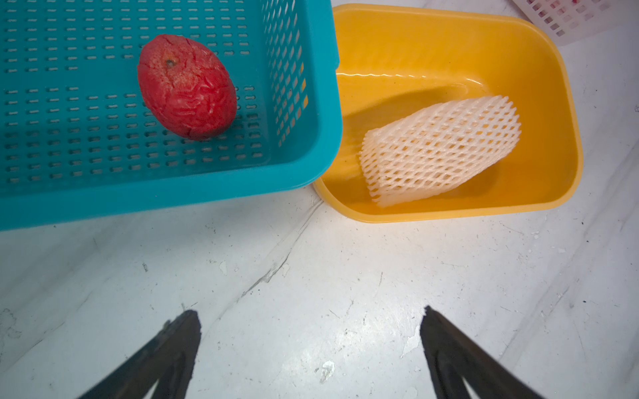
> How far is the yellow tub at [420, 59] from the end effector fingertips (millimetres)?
253
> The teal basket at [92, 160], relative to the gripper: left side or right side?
left
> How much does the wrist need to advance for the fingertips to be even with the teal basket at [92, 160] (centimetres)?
12.7
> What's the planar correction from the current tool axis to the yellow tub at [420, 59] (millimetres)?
right 110, up 102
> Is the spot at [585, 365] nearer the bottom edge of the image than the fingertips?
yes
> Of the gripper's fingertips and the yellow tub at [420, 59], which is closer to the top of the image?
the yellow tub at [420, 59]
